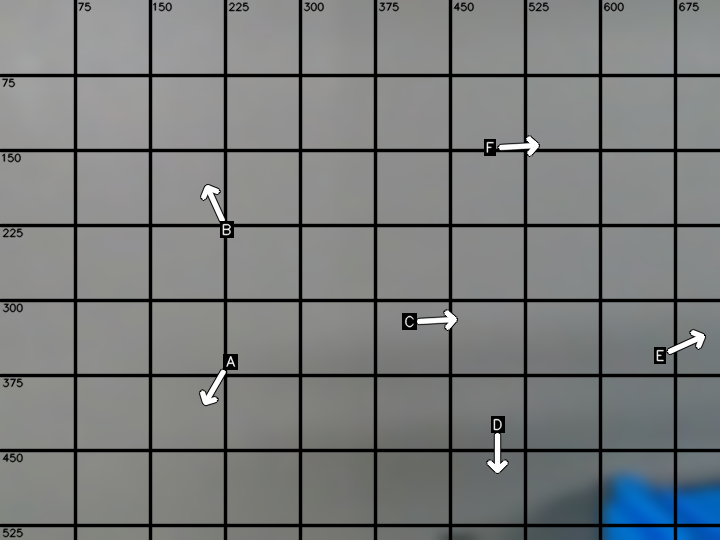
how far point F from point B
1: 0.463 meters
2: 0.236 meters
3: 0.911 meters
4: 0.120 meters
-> 2
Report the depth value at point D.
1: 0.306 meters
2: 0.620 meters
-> 2
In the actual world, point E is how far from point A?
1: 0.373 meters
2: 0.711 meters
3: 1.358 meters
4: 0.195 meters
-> 1
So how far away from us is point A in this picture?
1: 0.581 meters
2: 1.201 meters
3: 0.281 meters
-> 1
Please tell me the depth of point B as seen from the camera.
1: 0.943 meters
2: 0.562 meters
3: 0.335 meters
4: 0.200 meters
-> 2
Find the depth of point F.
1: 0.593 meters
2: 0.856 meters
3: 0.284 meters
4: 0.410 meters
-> 1
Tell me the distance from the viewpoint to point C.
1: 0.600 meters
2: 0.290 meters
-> 1
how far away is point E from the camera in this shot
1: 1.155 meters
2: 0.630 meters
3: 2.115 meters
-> 2
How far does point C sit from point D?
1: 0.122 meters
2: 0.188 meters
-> 1
